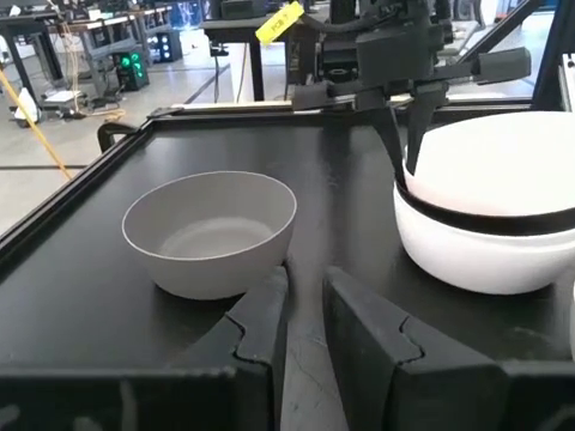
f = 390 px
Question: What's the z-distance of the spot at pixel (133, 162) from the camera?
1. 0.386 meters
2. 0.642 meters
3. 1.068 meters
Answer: 2

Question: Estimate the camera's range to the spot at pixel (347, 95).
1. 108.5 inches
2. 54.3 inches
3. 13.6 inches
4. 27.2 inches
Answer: 3

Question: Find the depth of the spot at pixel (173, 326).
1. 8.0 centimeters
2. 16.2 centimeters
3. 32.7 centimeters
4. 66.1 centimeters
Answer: 3

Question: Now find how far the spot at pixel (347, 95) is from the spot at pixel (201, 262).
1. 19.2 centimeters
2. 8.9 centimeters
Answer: 1

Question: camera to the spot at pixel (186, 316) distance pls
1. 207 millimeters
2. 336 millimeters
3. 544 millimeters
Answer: 2

